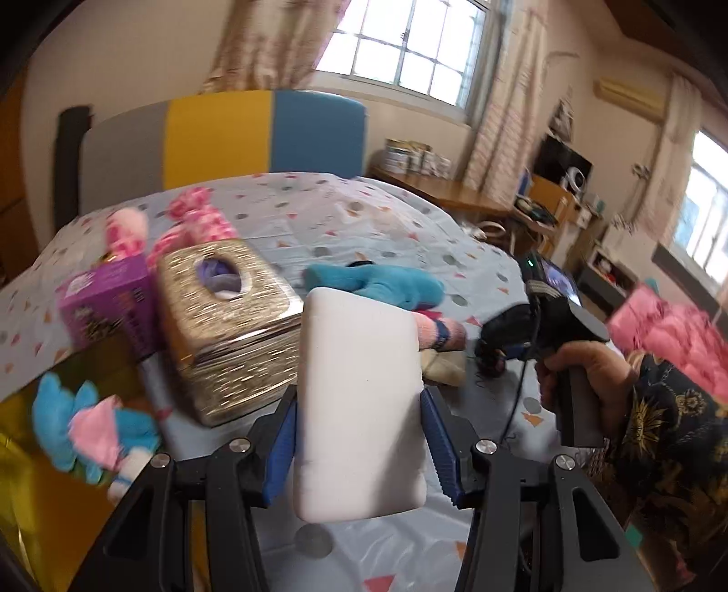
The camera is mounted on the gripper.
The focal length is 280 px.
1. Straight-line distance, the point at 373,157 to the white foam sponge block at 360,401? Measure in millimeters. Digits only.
1468
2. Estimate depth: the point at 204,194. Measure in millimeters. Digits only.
320
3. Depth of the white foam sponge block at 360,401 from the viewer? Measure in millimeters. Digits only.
107
